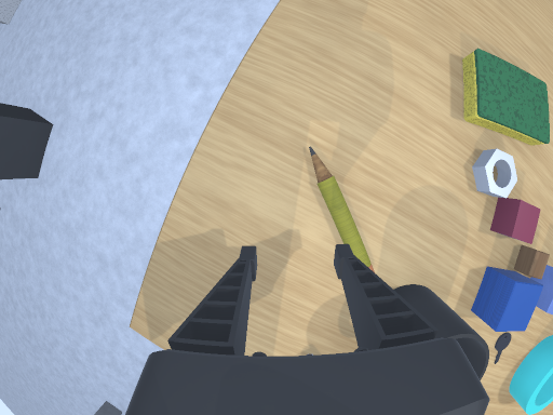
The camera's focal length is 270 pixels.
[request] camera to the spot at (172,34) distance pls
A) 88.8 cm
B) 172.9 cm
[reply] A)
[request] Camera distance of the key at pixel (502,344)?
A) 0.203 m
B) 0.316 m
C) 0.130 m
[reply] A)
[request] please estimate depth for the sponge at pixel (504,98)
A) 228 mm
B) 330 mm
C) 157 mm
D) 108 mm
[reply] C)
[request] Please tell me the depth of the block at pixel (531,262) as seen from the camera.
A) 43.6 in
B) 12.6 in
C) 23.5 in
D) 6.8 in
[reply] D)
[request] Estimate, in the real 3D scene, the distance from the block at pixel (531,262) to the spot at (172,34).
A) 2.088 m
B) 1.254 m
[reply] B)
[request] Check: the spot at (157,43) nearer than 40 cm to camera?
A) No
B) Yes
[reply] A)
